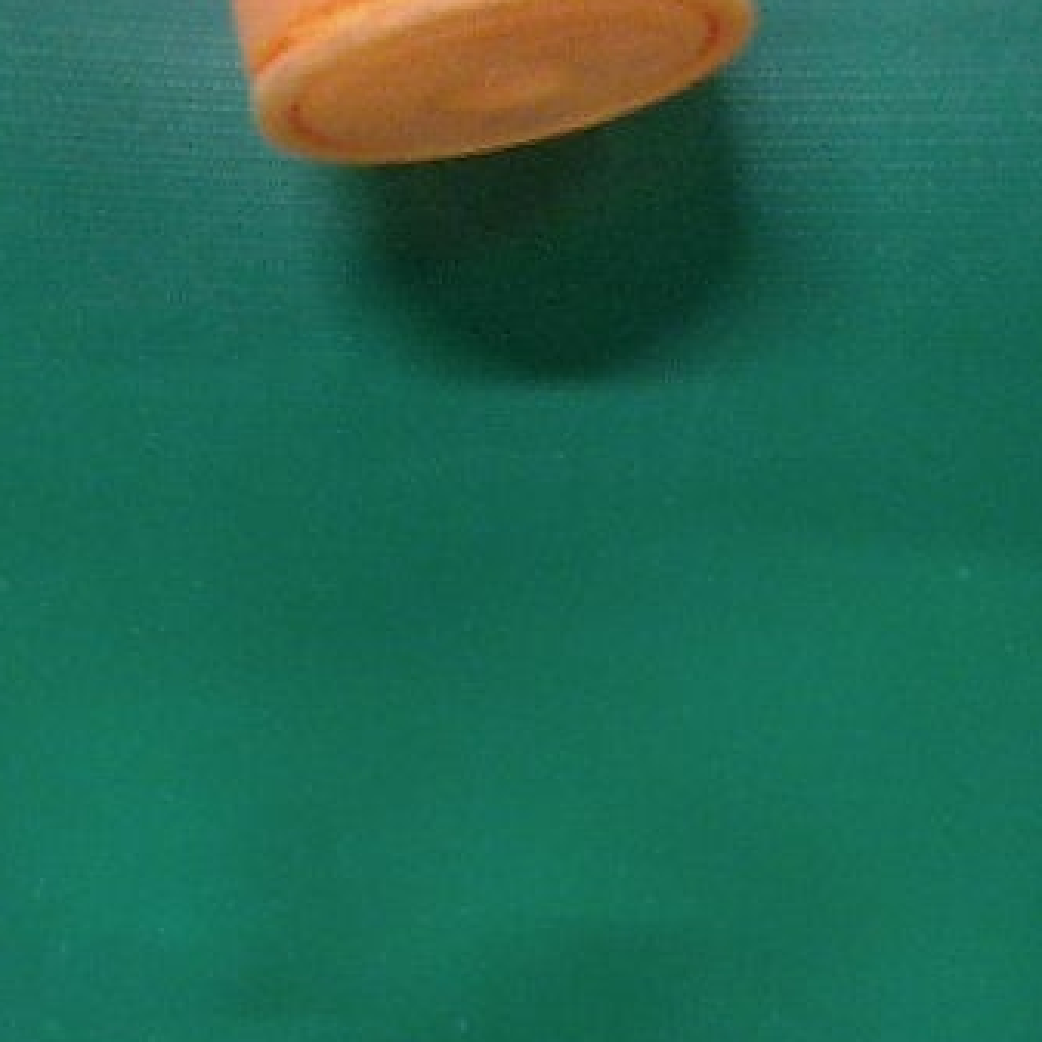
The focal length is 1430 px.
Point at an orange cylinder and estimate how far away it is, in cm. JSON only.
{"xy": [394, 47], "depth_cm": 11.8}
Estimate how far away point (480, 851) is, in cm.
15.9
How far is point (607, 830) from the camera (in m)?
0.158
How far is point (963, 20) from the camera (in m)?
0.144
